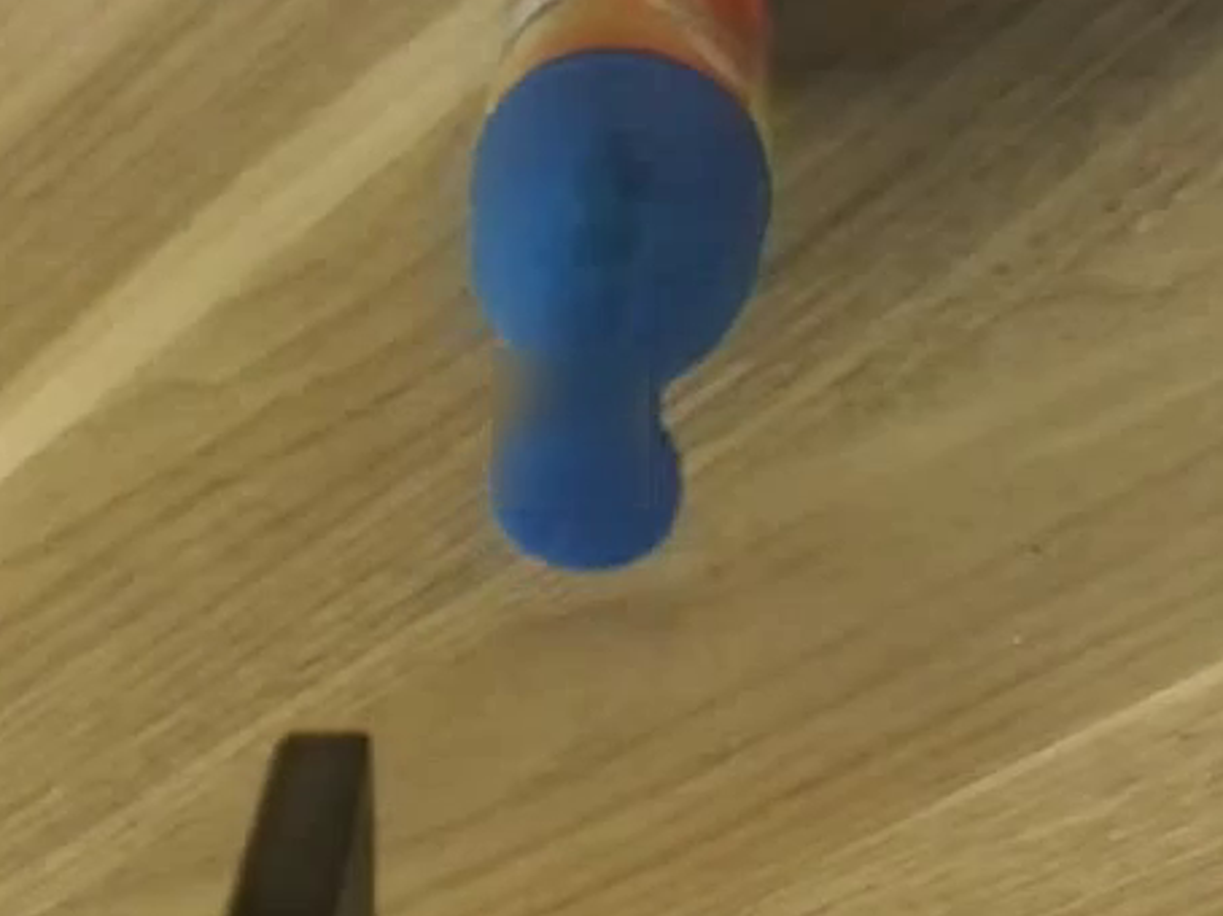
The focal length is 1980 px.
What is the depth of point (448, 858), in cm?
37.6
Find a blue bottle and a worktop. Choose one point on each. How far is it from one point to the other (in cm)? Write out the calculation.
Blue bottle: at (610, 214), depth ≈ 19.4 cm
Worktop: at (1092, 443), depth ≈ 29.9 cm
Offset in the image plane ≈ 7.9 cm
Depth offset = 29.9 - 19.4 = 10.5 cm
Straight-line distance = sqrt(offset in the image plane^2 + depth offset^2) = sqrt(7.9^2 + 10.5^2) = 13.1 cm
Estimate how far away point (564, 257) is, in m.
0.194
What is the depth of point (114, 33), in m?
0.272
